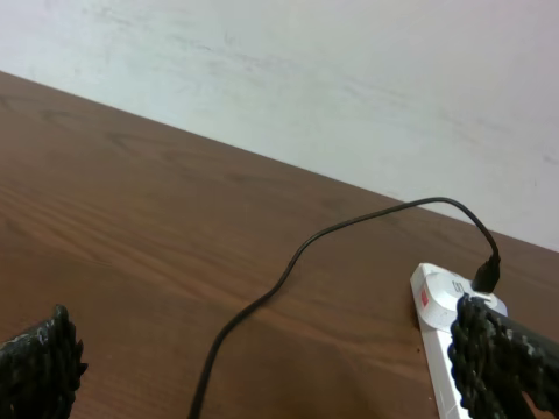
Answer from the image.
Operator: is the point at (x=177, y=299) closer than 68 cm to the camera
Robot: Yes
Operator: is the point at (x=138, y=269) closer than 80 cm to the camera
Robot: Yes
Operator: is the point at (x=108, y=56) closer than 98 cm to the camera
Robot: Yes
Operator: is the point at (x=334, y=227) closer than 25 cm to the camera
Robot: No
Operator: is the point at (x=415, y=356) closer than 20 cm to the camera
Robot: No
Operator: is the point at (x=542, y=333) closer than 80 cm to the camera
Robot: Yes
